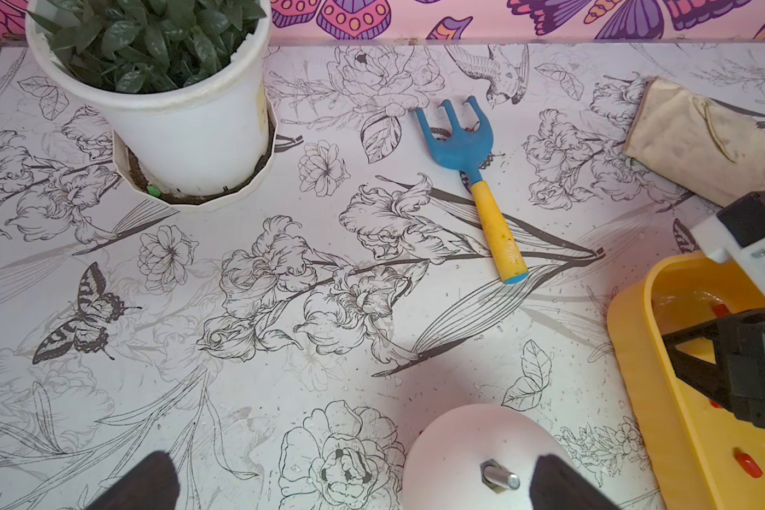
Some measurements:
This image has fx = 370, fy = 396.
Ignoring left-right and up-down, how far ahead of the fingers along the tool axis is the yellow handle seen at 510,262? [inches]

~9.9 in

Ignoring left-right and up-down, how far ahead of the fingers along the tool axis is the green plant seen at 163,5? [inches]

~8.7 in

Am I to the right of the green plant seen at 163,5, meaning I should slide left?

yes

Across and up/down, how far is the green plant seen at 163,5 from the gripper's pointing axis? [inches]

left by 4.9 in, up by 4.8 in

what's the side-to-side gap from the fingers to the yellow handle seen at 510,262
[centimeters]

right by 14.8 cm

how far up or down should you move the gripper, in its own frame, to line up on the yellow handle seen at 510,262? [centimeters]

down by 6.7 cm

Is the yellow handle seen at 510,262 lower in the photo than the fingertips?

no

